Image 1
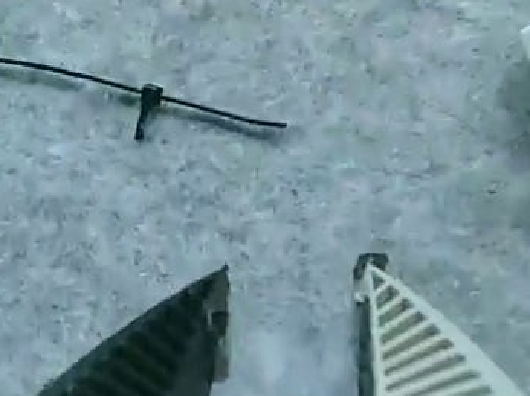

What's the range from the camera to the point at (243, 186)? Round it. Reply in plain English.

The distance from the camera to the point at (243, 186) is 17 cm.

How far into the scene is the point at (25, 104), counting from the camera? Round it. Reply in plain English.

From the lens, the point at (25, 104) is about 18 cm away.

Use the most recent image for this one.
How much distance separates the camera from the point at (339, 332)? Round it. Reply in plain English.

From the lens, the point at (339, 332) is about 16 cm away.

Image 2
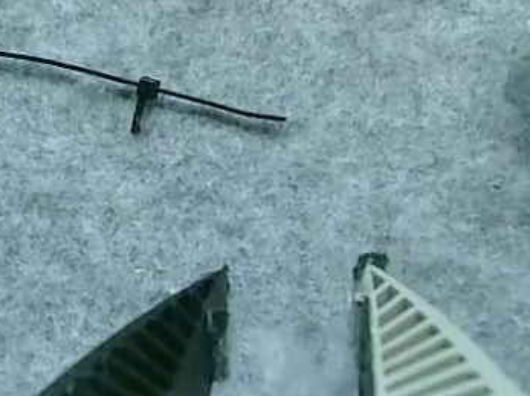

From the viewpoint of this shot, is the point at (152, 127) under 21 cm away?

Yes

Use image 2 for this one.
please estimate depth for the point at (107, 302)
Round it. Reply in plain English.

The camera is separated from the point at (107, 302) by 17 cm.

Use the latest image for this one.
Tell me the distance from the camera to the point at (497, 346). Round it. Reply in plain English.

The z-distance from the camera to the point at (497, 346) is 15 cm.

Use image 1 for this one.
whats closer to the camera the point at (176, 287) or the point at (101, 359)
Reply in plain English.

When the point at (176, 287) and the point at (101, 359) are compared by distance to the camera, the closer is the point at (101, 359).

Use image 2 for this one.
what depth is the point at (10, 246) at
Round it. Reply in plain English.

The distance between the lens and the point at (10, 246) is 17 cm.

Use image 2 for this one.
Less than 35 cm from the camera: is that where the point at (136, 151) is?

Yes

